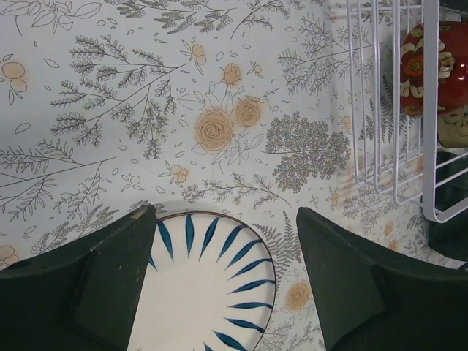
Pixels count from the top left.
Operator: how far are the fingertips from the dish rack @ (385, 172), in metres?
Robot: It measures 0.340 meters.
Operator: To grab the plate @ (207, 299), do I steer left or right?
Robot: Should be left.
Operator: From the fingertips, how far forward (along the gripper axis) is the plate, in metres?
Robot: 0.010 meters or so.
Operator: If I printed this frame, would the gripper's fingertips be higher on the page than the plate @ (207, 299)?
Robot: Yes.
